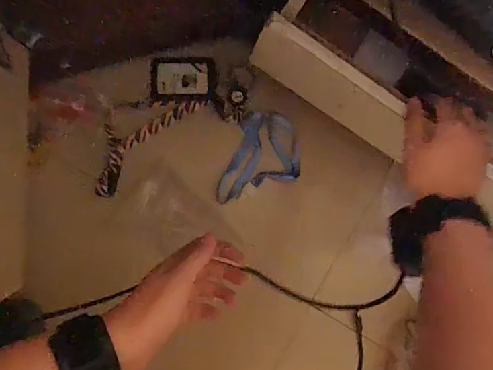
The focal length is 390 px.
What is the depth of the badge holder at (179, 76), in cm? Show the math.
Endpoints: (150, 79), (216, 79)
Physical size ≈ 10.6 cm
Size in pixels = 216 - 150 = 66 px
Depth = focal length × physical size / size in pixels = 390 × 10.6 / 66 = 62.6 cm
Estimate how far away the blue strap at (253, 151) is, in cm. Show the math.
Endpoints: (283, 116), (218, 202)
Physical size ≈ 17.8 cm
Size in pixels = √((283 - 218)² + (202 - 116)²) = 108 px
Depth = focal length × physical size / size in pixels = 390 × 17.8 / 108 = 64.3 cm
